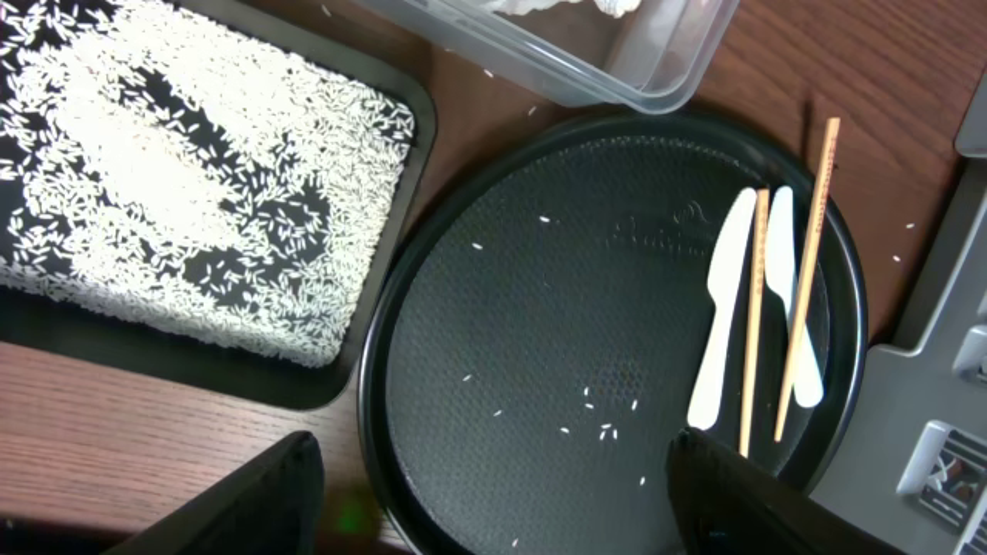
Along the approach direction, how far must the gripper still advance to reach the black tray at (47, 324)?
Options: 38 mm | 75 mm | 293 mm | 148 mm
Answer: 148 mm
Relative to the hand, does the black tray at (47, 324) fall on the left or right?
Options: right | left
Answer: left
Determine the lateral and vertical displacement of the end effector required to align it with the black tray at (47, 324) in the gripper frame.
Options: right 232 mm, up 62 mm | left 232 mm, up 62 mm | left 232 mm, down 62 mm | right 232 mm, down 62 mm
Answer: left 232 mm, down 62 mm
